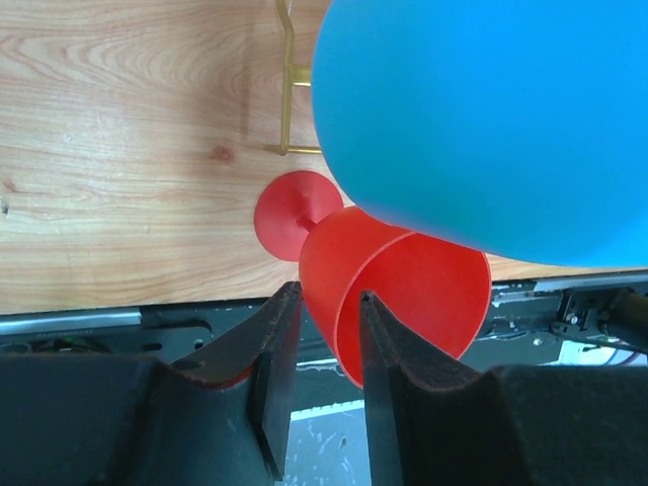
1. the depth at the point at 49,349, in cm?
about 27.4 cm
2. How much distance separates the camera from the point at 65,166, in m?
about 0.250 m
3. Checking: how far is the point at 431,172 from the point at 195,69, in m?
about 0.230 m
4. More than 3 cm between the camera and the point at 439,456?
yes
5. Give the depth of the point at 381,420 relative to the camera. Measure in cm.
about 8.3 cm
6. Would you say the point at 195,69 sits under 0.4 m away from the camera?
yes
